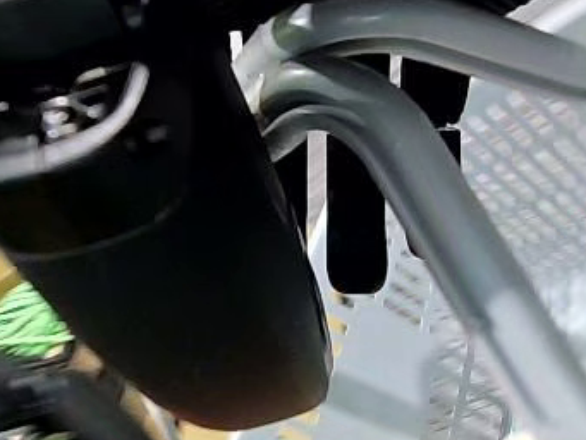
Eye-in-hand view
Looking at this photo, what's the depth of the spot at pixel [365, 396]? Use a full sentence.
From the look of it, the spot at pixel [365, 396] is 34.6 cm from the camera.
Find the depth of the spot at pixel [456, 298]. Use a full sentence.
The spot at pixel [456, 298] appears at a camera distance of 9.0 cm.
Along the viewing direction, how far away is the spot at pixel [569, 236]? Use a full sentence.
Relative to the camera, the spot at pixel [569, 236] sits at a depth of 35.1 cm.
